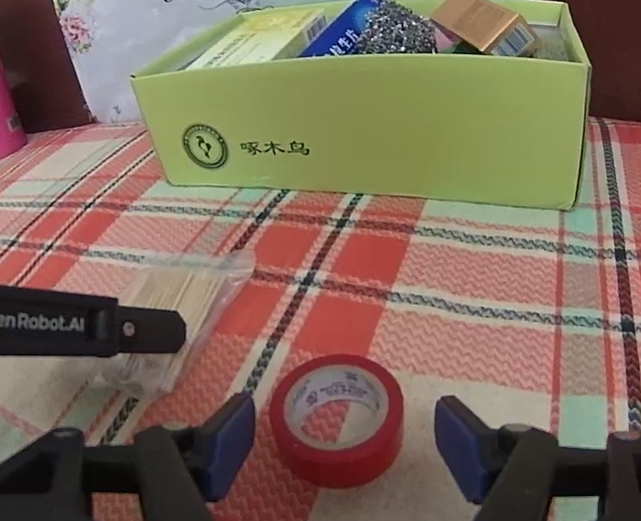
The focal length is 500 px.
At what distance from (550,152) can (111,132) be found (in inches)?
17.05

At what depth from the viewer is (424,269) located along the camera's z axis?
242 mm

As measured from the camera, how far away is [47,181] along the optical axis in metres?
0.419

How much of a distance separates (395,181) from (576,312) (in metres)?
0.129

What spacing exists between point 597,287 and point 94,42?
1.747 feet

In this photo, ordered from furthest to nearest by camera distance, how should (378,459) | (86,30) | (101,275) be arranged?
1. (86,30)
2. (101,275)
3. (378,459)

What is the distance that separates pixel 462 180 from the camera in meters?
0.271

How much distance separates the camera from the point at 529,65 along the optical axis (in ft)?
0.697

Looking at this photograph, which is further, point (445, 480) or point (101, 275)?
point (101, 275)

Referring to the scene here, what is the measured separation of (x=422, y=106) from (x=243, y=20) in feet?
0.801

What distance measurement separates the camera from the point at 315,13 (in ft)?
1.117

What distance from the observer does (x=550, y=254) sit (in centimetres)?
23.6

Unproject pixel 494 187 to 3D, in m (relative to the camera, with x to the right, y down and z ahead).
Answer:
(0.097, -0.041, 0.266)

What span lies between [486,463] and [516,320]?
0.439 ft

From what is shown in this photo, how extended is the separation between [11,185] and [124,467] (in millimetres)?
466

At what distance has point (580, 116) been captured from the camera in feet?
0.720

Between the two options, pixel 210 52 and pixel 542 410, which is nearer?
pixel 542 410

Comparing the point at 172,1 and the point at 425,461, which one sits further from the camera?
the point at 172,1

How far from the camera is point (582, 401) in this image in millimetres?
169

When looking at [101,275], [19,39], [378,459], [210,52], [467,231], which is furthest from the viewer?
[19,39]

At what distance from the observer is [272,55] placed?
29.0 cm

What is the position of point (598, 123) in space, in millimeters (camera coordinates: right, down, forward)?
(212, -107, 334)

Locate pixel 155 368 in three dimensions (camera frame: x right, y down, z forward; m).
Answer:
(-0.075, 0.048, 0.216)
